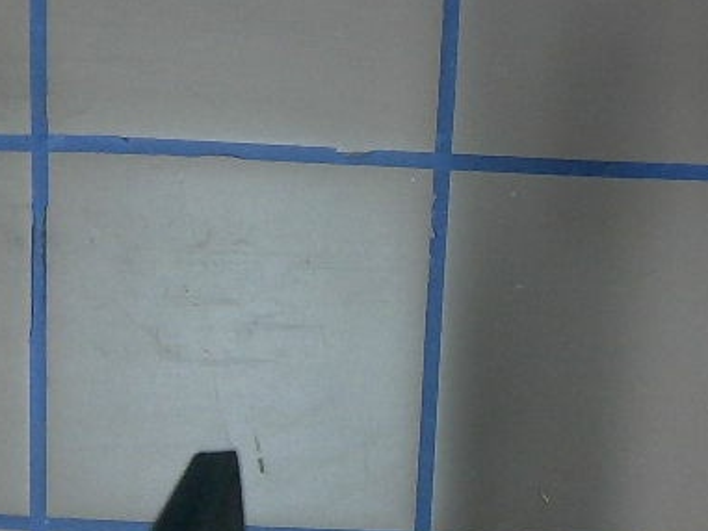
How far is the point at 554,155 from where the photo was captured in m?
0.51

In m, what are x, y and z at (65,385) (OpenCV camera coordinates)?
(-0.174, 0.073, 0.549)

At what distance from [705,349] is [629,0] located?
0.702 feet

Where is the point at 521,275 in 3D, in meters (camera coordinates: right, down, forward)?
(0.101, 0.006, 0.516)

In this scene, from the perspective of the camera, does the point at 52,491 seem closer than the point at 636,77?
No

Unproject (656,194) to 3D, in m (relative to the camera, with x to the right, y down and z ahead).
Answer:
(0.180, -0.043, 0.503)

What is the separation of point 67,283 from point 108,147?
0.09 m

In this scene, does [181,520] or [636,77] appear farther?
[636,77]

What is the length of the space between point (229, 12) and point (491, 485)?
32.5 cm

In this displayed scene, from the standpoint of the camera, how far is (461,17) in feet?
1.64

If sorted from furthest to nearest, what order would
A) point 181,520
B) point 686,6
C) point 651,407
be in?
point 651,407 > point 686,6 > point 181,520

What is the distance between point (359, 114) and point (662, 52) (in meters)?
0.18

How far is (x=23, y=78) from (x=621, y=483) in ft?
1.42

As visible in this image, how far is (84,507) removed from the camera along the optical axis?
0.56 meters

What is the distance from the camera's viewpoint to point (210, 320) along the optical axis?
1.759ft

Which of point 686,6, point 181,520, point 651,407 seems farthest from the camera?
point 651,407

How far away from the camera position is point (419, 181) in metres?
0.51

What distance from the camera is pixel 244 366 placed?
21.20 inches

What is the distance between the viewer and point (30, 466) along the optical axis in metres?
0.56

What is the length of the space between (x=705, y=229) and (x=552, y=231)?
3.61 inches

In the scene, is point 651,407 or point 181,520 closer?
point 181,520

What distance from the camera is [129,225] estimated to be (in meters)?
0.53

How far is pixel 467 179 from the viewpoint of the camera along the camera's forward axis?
0.51 meters
